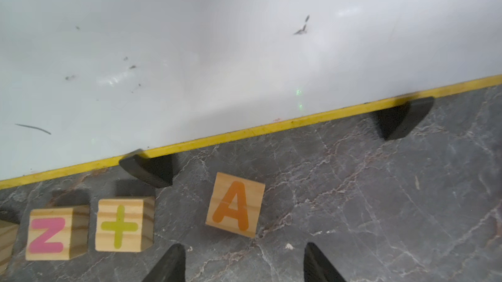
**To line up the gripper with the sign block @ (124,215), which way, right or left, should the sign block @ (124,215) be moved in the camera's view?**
right

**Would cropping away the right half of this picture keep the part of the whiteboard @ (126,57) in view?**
yes

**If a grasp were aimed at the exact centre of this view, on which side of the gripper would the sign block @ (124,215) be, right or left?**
left

